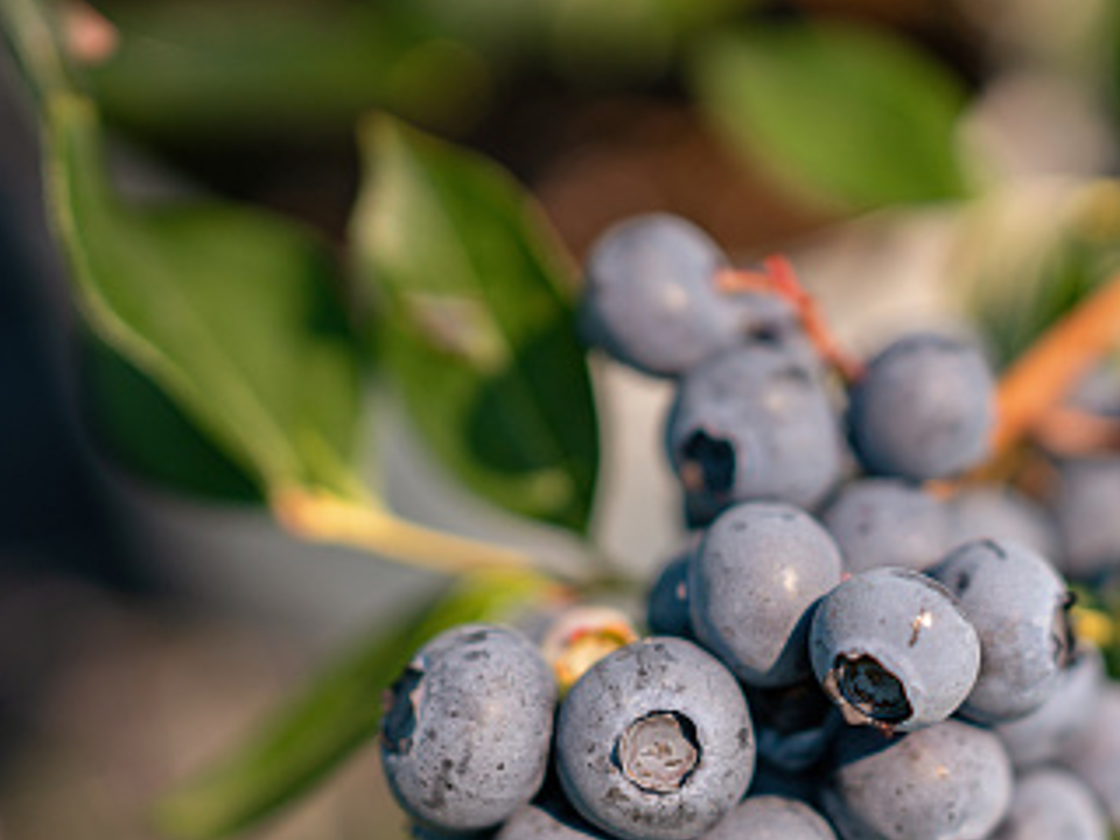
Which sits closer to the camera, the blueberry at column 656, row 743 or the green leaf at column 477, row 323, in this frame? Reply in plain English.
It looks like the blueberry is nearer.
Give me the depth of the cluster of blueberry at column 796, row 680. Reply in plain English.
15.5 cm from the camera.
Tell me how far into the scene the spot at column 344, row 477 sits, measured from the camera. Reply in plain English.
Maybe 21.9 cm.
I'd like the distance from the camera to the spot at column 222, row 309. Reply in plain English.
21.6 cm, roughly.
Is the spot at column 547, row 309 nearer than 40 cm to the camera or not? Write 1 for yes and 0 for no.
1
